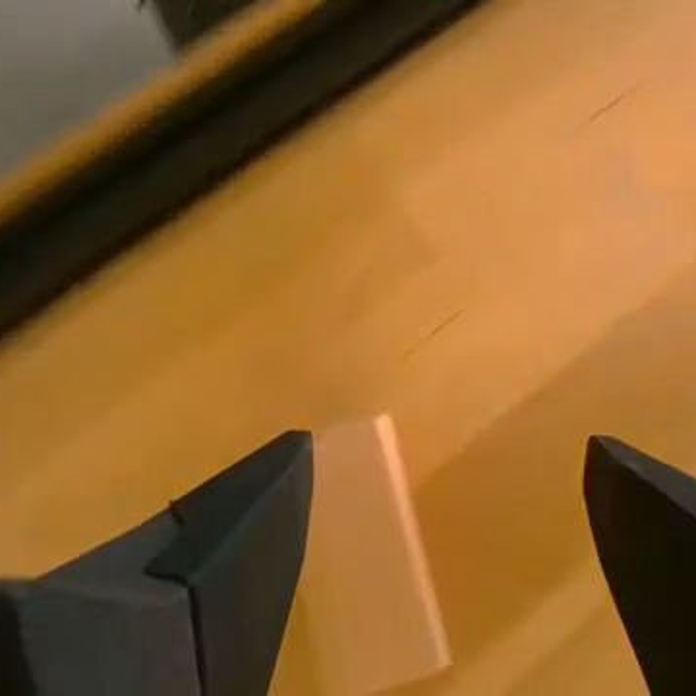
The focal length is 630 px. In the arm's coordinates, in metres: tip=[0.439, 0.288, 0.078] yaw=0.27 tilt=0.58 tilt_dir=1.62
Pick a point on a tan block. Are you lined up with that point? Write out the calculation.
Tan block: at (358, 551)
Spot straight below the gripper: (397, 473)
Gap right in the picture: about -0.010 m
Gap up in the picture: about -0.021 m
Picture right, in the arm's axes = (cos(yaw), sin(yaw)) = (cos(0.27), sin(0.27)) = (0.964, 0.267)
Picture up, in the arm's axes = (-sin(yaw), cos(yaw)) = (-0.267, 0.964)
Move = gap right * picture right + gap up * picture up = -0.010 * (0.964, 0.267) + (-0.021) * (-0.267, 0.964) = (-0.004, -0.023) m
Target = tip + move = (0.439, 0.288) + (-0.004, -0.023) = (0.435, 0.265) m
Length of the move = sqrt((-0.004)^2 + (-0.023)^2) = 0.023 m
Lined up (within 0.02 m)? 0.023 >= 0.02, so no
